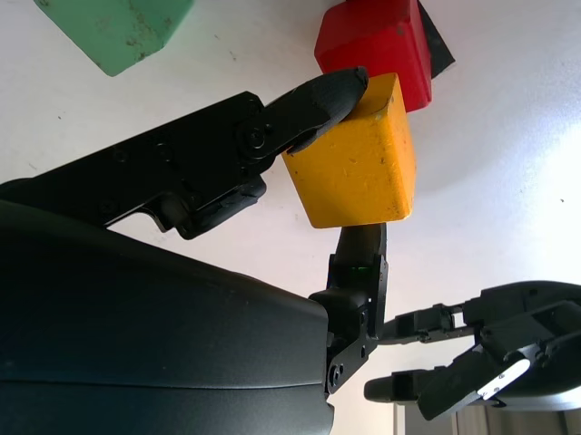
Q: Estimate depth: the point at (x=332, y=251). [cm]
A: 41 cm.
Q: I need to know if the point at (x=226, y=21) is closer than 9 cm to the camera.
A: No.
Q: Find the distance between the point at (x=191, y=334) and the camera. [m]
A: 0.06 m.
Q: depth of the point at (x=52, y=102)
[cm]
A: 28 cm.
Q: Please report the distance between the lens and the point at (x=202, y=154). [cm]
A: 8 cm.
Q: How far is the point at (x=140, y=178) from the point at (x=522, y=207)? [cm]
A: 33 cm.
